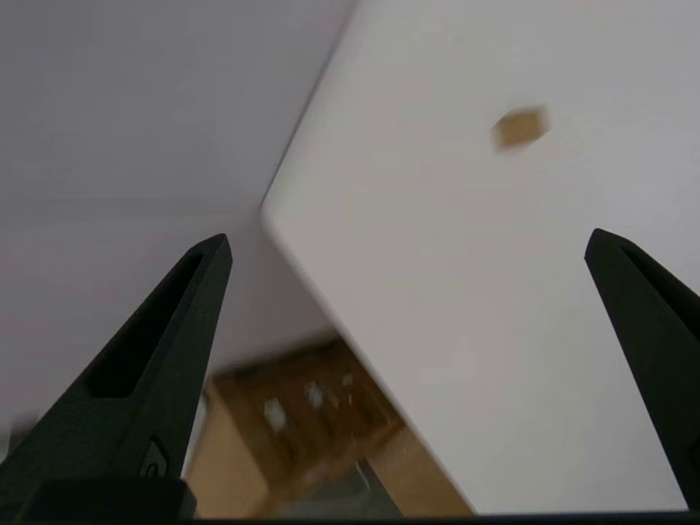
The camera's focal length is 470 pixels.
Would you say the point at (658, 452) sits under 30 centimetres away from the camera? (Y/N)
N
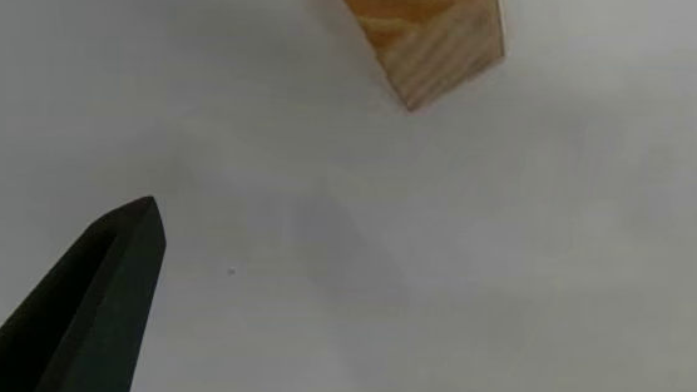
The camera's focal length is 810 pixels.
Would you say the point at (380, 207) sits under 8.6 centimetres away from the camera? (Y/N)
N
